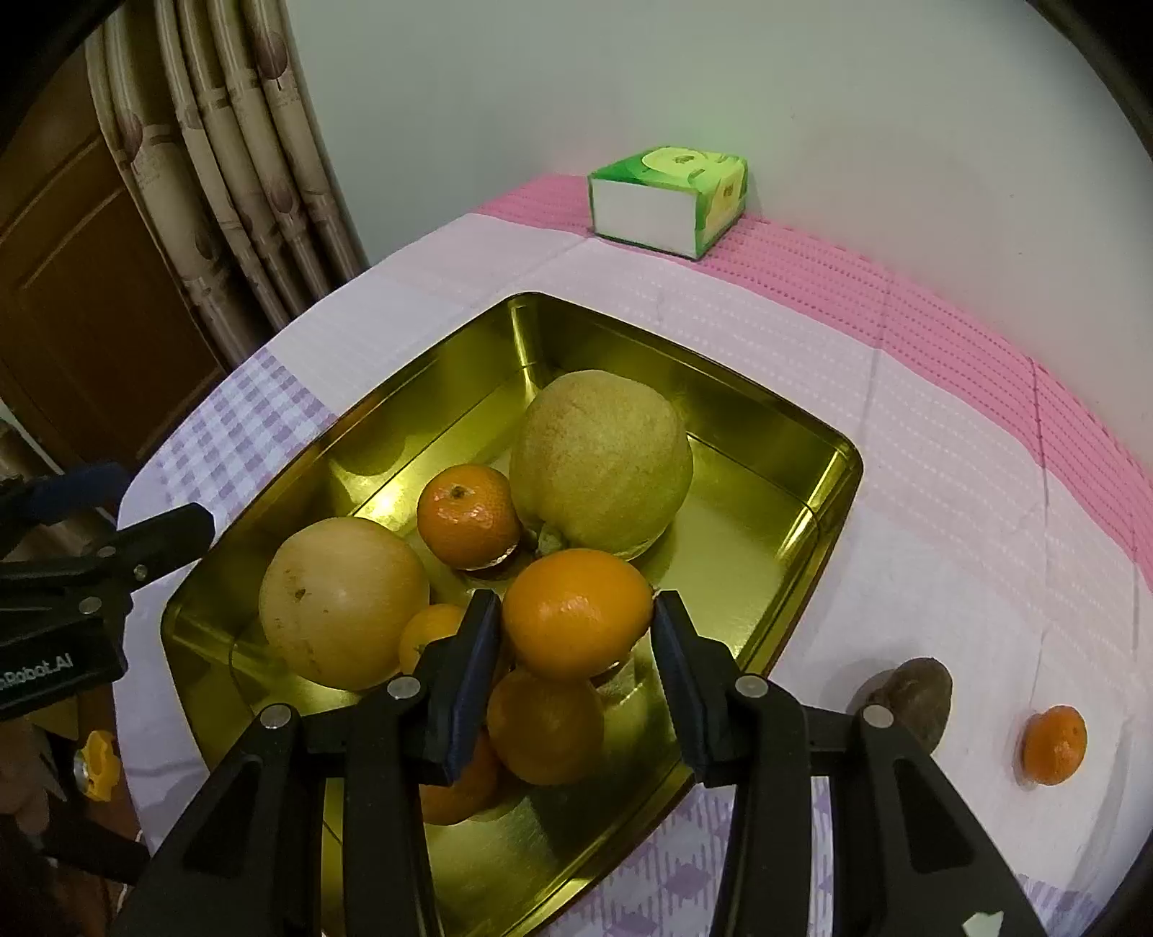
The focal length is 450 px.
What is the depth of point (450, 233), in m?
0.36
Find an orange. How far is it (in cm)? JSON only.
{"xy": [577, 613], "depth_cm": 9.1}
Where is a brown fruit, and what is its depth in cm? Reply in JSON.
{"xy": [912, 696], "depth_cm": 10.2}
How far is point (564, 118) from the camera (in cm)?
37.0
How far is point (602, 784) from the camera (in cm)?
12.6
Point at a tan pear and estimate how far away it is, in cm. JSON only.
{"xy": [343, 602], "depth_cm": 12.5}
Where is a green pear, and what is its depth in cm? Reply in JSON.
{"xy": [602, 462], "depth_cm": 13.1}
